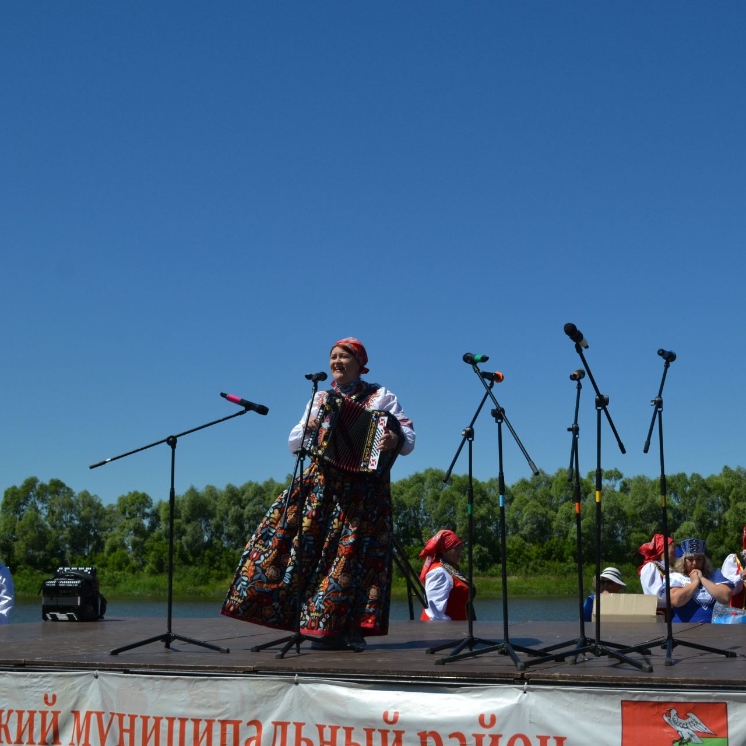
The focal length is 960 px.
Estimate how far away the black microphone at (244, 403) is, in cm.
514.5
